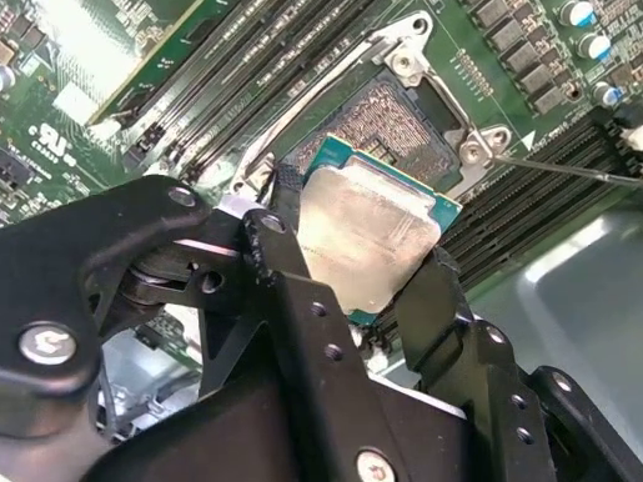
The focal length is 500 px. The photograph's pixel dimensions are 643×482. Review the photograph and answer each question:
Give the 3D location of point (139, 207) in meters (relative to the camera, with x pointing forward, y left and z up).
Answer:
(0.094, 0.034, 0.006)

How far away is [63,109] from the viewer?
0.635 ft

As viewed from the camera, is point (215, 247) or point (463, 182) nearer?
point (215, 247)

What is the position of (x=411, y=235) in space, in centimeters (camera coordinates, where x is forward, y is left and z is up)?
(14.2, -2.6, 0.2)

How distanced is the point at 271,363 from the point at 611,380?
0.483 ft

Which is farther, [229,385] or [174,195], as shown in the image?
[174,195]

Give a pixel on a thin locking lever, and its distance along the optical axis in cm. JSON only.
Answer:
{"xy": [578, 171], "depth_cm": 20.7}

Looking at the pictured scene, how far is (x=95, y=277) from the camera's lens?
0.077 meters

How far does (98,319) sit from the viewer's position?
8.5 centimetres

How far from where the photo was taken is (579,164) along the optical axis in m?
0.208

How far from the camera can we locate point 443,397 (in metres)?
0.107

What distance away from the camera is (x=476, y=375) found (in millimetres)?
100

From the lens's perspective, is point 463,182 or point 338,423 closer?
point 338,423

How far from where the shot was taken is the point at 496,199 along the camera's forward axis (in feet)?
0.705

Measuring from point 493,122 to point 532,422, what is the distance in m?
0.142

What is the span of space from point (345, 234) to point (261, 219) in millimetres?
36

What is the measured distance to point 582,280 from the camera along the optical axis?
0.696 feet

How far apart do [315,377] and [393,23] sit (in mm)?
150
